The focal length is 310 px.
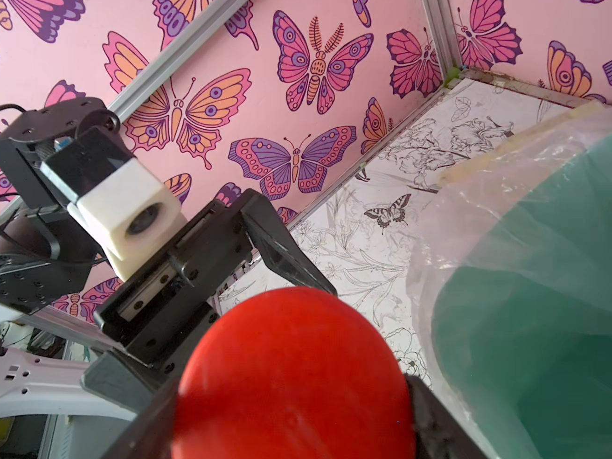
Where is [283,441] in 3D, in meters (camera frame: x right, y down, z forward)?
(-0.006, 0.049, 0.079)

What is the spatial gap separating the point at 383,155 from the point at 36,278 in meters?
0.613

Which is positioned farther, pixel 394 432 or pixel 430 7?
pixel 430 7

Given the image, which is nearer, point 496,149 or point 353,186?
point 496,149

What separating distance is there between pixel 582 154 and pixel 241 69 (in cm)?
52.3

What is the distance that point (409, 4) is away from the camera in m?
0.629

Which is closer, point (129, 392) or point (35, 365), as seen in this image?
point (129, 392)

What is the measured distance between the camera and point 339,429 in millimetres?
81

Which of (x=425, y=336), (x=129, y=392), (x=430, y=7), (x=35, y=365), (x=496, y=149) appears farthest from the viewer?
(x=430, y=7)

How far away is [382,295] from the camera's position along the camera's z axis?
0.517 meters

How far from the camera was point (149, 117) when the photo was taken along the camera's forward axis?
55.2cm

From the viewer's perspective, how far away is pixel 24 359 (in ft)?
1.234

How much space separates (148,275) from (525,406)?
40.0cm

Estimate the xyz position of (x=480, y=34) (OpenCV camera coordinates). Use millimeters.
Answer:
(340, -357, 620)

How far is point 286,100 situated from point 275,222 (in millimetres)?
491

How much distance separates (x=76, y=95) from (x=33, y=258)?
0.395 meters

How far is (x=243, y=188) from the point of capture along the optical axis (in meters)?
0.696

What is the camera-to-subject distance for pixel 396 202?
598 mm

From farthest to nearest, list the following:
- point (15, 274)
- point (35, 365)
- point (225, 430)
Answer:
point (35, 365), point (15, 274), point (225, 430)

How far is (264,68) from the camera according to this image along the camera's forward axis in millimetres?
583

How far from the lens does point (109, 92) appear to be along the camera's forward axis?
509mm

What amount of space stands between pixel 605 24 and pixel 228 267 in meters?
0.586

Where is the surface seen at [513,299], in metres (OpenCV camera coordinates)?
(0.137, 0.043, 0.218)
